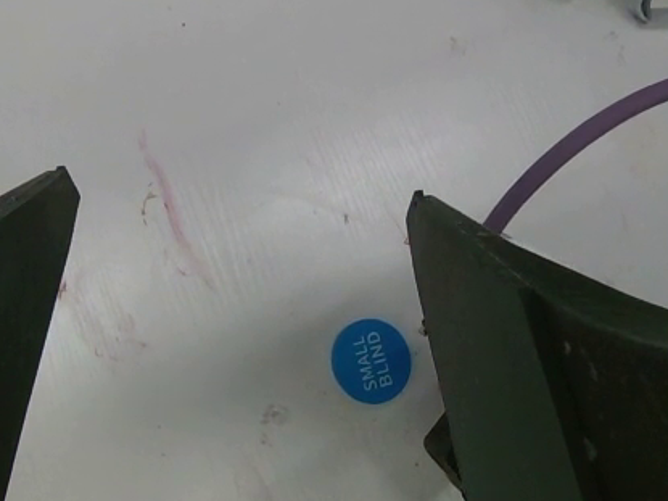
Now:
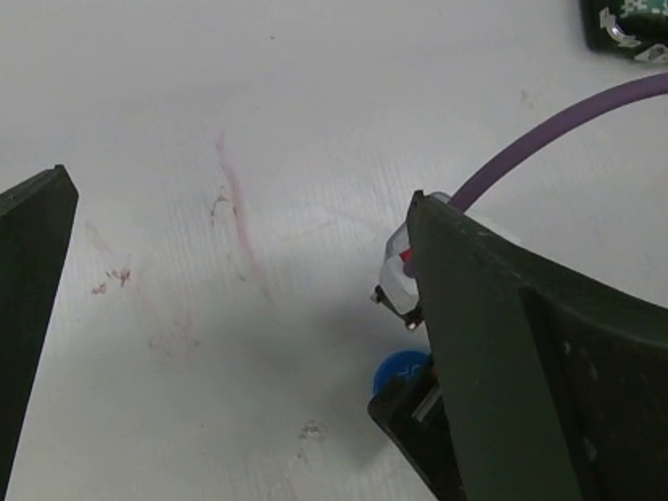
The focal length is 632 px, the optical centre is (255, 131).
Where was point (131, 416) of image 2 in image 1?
[85, 428]
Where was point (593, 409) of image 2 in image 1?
on the gripper
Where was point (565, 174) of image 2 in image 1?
[507, 115]
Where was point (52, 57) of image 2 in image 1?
out of view
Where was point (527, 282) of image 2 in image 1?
on the gripper
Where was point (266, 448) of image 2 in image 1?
[228, 439]
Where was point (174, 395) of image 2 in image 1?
[127, 400]
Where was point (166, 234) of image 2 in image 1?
[98, 240]
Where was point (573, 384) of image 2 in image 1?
on the gripper
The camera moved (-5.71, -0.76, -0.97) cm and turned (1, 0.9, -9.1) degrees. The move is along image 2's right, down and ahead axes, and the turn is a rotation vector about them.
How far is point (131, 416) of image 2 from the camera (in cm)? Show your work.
In image 1: (85, 428)
Lens distortion: small
Corrected for the turn = (85, 428) rotated by (-1, -0.9, 9.1) degrees = (27, 411)
Shift in x = 27 - 131 = -104 px
Pixels from centre = 27 - 255 = -228 px
Depth = (focal length · move right - pixels from centre · move ahead) / shift = (632 · (-5.71) - (-228) · (-0.97)) / (-104) = (-3608.72 - 221.16) / (-104) = -3829.88 / (-104) = 36.8 cm
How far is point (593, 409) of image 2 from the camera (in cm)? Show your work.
In image 1: it moves with the camera, so can't triangulate
Depth by eye ≈ 7.1 cm
